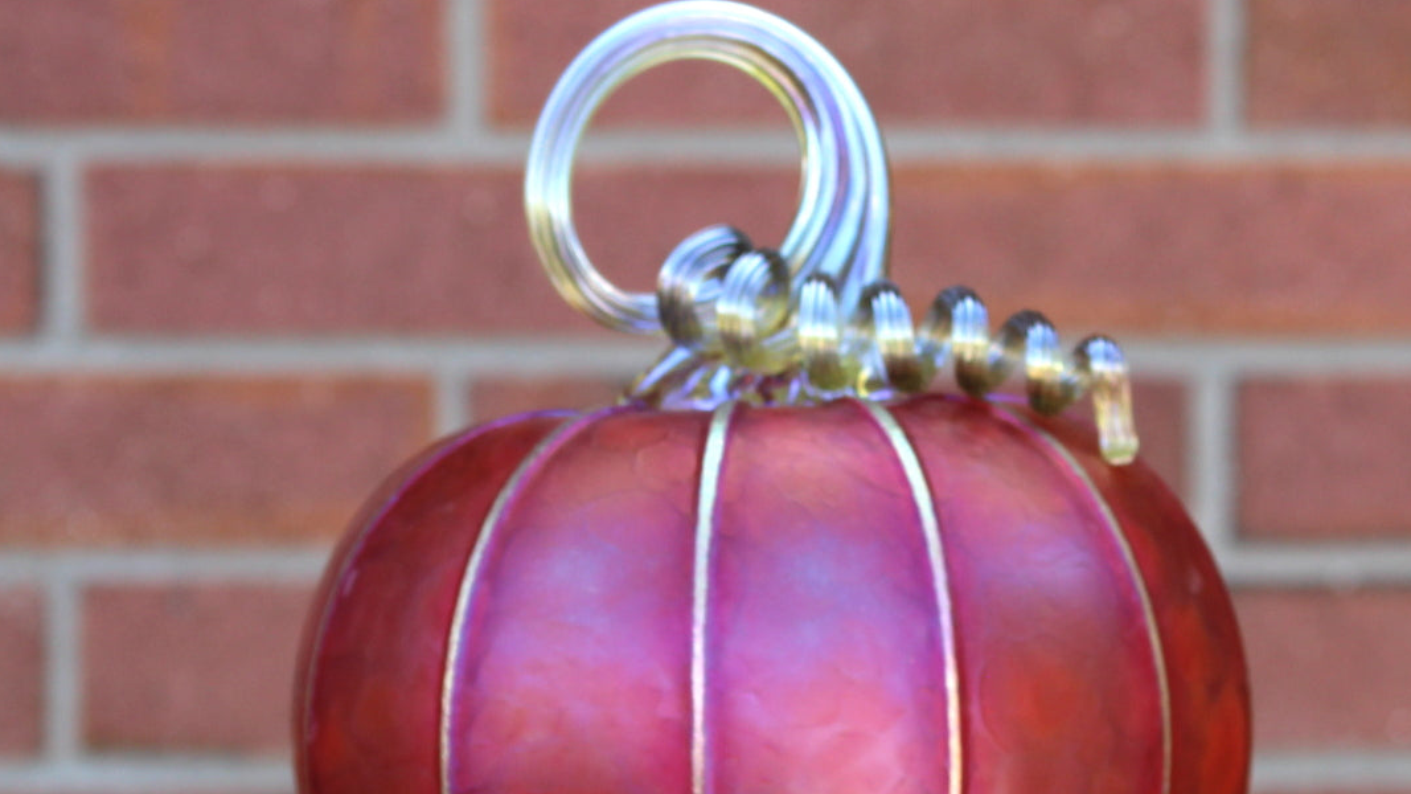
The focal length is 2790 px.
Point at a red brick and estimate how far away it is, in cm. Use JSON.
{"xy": [384, 242], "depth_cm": 68.4}
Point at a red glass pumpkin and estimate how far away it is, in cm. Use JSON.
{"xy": [774, 745], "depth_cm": 45.7}
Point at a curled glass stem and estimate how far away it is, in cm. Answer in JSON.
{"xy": [861, 343], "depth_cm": 50.0}
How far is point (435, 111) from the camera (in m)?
0.683
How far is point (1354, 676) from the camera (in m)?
0.689
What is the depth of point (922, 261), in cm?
68.1
